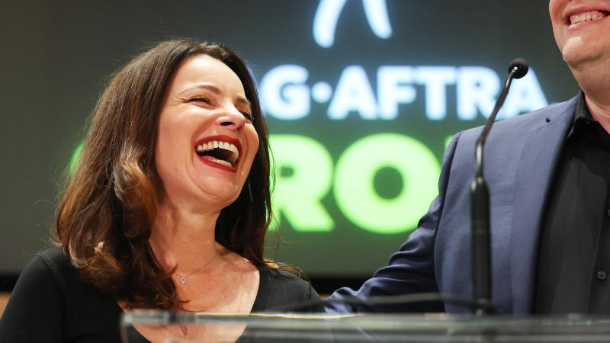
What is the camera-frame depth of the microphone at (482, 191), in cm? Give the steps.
Edges: (517, 58), (477, 312)
True size across the view ≈ 30.9 cm
Apparent size = √((517 - 477)² + (312 - 58)²) = 257 px
Focal length ≈ 2780 px
Depth = focal length × true size / apparent size = 2780 × 30.9 / 257 = 334.2 cm
